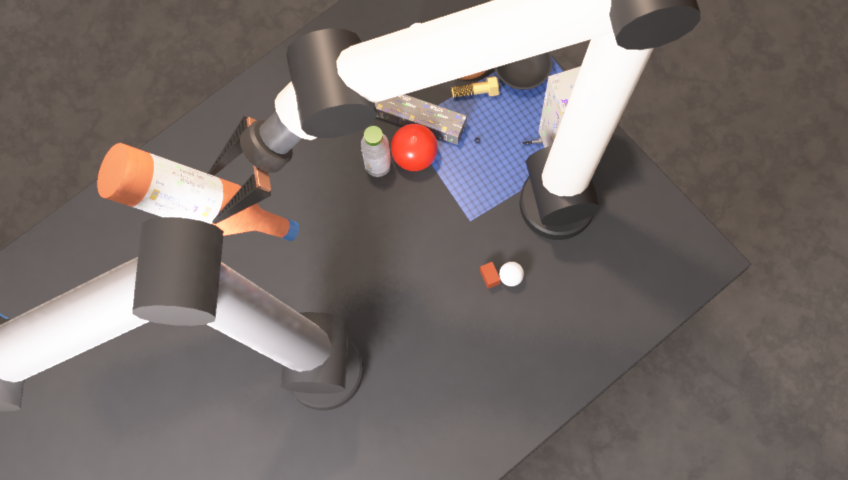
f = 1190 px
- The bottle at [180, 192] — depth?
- 1.60m
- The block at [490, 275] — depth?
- 1.97m
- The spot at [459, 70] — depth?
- 1.43m
